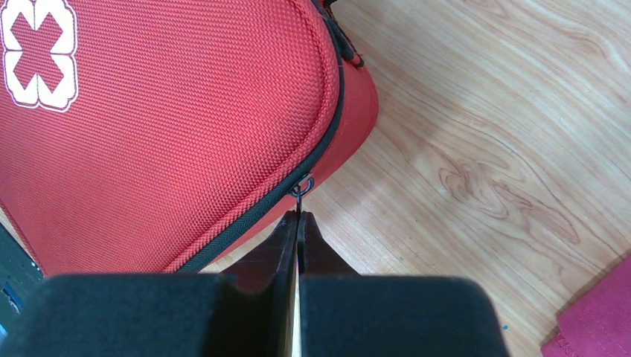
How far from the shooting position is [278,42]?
0.108 metres

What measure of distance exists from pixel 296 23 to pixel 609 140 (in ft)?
0.564

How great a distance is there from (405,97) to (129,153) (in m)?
0.152

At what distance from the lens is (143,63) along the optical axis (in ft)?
0.429

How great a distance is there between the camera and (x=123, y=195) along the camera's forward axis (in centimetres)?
14.7

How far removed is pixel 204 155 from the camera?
126mm

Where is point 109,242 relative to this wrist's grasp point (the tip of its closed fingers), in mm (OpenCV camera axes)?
(-95, 13, 9)

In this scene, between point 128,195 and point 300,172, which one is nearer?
point 300,172

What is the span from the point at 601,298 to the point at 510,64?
133 millimetres

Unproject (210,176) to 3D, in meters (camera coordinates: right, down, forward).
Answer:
(-0.041, 0.000, 0.127)

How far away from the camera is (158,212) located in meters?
0.141

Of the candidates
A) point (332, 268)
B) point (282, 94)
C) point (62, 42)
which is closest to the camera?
point (332, 268)

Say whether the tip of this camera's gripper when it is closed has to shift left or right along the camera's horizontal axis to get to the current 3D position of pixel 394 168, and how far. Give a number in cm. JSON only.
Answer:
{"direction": "right", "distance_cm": 5.8}

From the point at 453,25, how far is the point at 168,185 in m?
0.172

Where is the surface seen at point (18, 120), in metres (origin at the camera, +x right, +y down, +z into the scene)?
(-0.151, -0.029, 0.163)

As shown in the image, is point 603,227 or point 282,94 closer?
point 282,94

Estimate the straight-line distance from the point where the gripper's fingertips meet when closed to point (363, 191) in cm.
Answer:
7.5

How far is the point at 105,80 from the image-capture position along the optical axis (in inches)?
5.47

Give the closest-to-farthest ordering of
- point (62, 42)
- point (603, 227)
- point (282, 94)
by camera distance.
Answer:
1. point (282, 94)
2. point (62, 42)
3. point (603, 227)

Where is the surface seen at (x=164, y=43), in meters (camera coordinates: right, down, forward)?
(-0.058, -0.053, 0.125)

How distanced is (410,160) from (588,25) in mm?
109

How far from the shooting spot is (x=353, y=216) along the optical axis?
0.218 m

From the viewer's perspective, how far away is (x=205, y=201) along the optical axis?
0.429ft

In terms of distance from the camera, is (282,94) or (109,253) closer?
(282,94)

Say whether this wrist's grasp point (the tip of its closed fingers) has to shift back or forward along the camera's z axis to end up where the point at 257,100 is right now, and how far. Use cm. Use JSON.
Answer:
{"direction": "back", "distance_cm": 3.5}

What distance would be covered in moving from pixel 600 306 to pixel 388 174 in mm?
129

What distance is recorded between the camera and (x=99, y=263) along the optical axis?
0.539 ft
